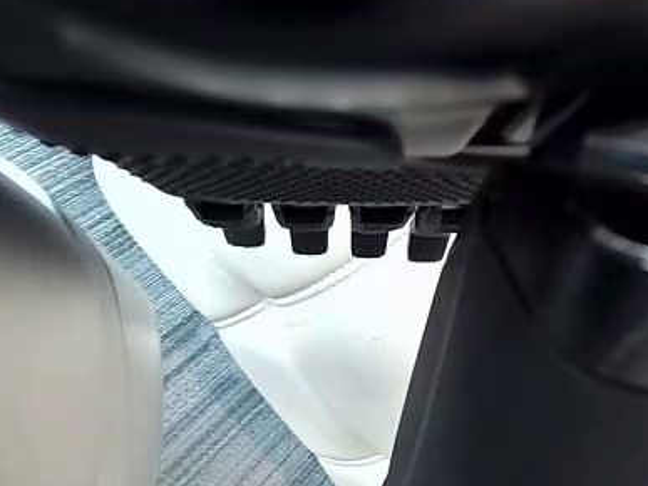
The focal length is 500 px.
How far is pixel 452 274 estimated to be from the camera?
6.3 cm

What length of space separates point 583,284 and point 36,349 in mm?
145

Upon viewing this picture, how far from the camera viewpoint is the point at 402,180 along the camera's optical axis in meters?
0.069

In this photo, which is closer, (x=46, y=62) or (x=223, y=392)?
(x=46, y=62)

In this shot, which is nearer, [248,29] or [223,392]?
[248,29]

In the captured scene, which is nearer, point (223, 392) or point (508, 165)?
point (508, 165)

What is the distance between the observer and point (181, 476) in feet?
1.810

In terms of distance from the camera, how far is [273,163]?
7.2 cm

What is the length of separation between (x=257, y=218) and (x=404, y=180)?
6.0cm

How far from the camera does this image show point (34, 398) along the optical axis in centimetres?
13.8

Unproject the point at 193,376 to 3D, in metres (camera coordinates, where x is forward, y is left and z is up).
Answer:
(0.584, 0.155, -0.159)

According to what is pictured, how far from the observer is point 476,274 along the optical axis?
2.23 inches

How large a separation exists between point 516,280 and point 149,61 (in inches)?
1.67

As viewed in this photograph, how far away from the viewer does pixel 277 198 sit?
8.9cm

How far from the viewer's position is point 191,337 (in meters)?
0.594

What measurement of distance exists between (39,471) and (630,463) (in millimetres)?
146

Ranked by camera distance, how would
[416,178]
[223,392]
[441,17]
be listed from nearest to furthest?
[441,17] → [416,178] → [223,392]

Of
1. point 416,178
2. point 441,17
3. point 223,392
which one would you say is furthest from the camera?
point 223,392

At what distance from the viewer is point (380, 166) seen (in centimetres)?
6.0

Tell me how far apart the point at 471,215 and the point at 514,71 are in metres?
0.018

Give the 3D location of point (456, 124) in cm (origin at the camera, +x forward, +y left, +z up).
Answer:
(5.4, -1.4, 1.2)

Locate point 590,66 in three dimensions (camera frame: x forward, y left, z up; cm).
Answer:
(4.7, -2.5, 1.6)
